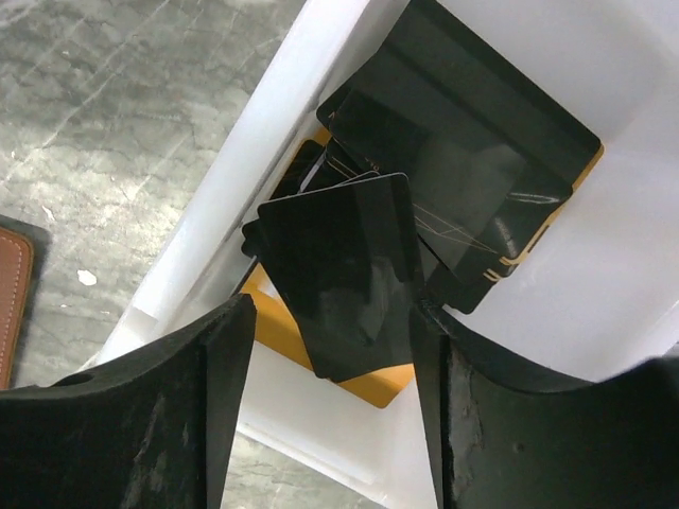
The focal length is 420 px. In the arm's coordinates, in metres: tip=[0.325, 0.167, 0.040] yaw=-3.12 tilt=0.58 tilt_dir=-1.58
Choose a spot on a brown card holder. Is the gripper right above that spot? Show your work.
Brown card holder: at (15, 246)
Spot straight below the gripper: (338, 298)
Offset right in the image ≈ -0.128 m
Offset up in the image ≈ 0.013 m
Image right, in the arm's axes = (cos(yaw), sin(yaw)) = (cos(-3.12), sin(-3.12)) = (-1.000, -0.022)
Image up, in the arm's axes = (-sin(yaw), cos(yaw)) = (0.022, -1.000)
Move = offset right * image right + offset up * image up = -0.128 * (-1.000, -0.022) + 0.013 * (0.022, -1.000) = (0.128, -0.010) m
Target = tip + move = (0.325, 0.167) + (0.128, -0.010) = (0.453, 0.157) m
Length of the move = sqrt(0.128^2 + (-0.010)^2) = 0.128 m
Lined up (within 0.02 m)? 0.128 >= 0.02, so no
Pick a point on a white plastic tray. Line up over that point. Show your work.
White plastic tray: at (586, 308)
Spot straight below the gripper: (338, 298)
Offset right in the image ≈ 0.114 m
Offset up in the image ≈ -0.021 m
Image right, in the arm's axes = (cos(yaw), sin(yaw)) = (cos(-3.12), sin(-3.12)) = (-1.000, -0.022)
Image up, in the arm's axes = (-sin(yaw), cos(yaw)) = (0.022, -1.000)
Move = offset right * image right + offset up * image up = 0.114 * (-1.000, -0.022) + (-0.021) * (0.022, -1.000) = (-0.114, 0.018) m
Target = tip + move = (0.325, 0.167) + (-0.114, 0.018) = (0.211, 0.185) m
Length of the move = sqrt((-0.114)^2 + 0.018^2) = 0.115 m
Lined up before moving (within 0.02 m)? 0.115 >= 0.02, so no
